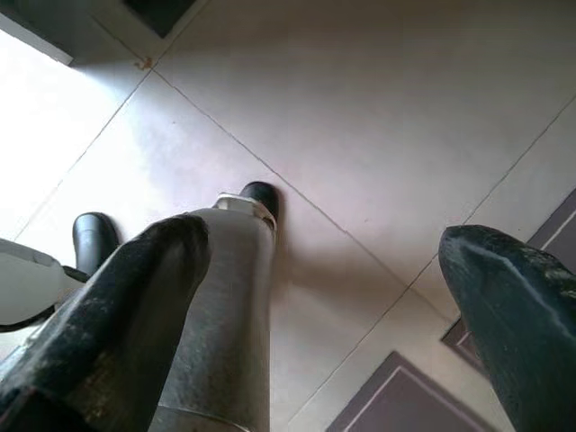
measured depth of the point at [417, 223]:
610 mm.
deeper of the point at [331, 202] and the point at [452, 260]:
The point at [331, 202].
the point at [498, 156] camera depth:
605 mm.
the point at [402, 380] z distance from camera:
627 mm.
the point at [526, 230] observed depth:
617 mm.
